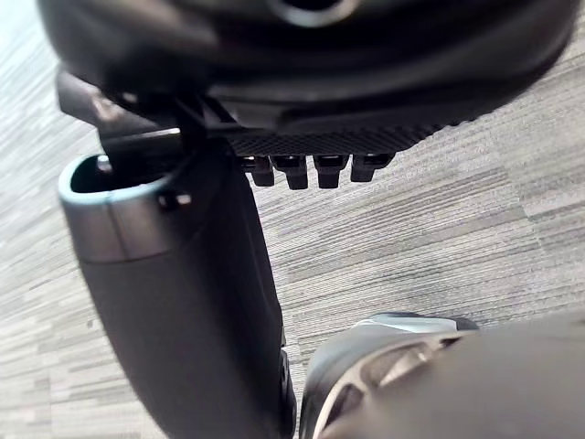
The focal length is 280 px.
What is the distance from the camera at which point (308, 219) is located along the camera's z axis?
67.4 cm

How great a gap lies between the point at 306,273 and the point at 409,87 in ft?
2.026

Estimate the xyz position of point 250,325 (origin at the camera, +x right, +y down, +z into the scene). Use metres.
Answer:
(-0.011, 0.025, 0.067)

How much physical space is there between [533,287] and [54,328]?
54.95 inches

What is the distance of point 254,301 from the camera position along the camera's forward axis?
69 mm

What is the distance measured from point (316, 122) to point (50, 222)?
141.9 centimetres

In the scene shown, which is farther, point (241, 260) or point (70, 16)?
point (241, 260)

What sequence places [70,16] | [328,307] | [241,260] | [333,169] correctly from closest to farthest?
[70,16] < [241,260] < [333,169] < [328,307]

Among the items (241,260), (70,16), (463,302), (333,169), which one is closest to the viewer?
(70,16)

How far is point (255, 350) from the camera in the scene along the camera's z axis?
0.225ft

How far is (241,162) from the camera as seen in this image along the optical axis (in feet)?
0.272

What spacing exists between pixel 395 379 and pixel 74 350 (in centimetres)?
115.5

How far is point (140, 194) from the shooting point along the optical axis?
0.046 metres

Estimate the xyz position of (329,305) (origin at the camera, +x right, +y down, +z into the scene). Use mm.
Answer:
(71, 185, 620)

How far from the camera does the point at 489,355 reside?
141 mm

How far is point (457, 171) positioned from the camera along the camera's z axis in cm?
55.9

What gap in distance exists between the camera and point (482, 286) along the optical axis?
0.515 m

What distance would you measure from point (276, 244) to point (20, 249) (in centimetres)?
120.0

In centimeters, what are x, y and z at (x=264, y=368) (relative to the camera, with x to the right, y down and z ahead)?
(-0.9, 3.8, 7.3)

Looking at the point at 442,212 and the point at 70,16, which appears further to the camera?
the point at 442,212

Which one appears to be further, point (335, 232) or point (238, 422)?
point (335, 232)

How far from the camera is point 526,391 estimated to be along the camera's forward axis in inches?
4.47

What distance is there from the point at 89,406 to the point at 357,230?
0.990 m
